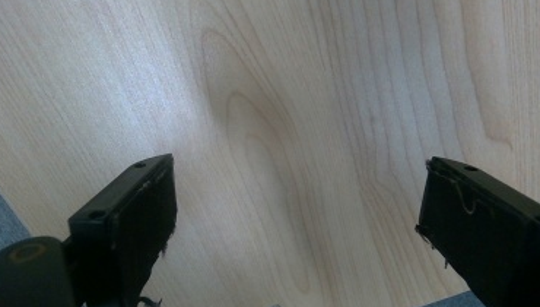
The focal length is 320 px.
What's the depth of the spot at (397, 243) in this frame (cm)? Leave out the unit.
18.3

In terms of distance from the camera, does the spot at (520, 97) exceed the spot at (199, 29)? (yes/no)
yes

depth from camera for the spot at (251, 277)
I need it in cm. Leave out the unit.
18.0

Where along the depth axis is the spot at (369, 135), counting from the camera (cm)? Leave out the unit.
16.0

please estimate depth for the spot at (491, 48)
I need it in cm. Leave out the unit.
15.1

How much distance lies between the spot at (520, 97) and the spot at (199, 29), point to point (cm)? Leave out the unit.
16.0

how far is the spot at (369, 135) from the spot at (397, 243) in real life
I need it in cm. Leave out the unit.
7.0

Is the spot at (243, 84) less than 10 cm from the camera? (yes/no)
no

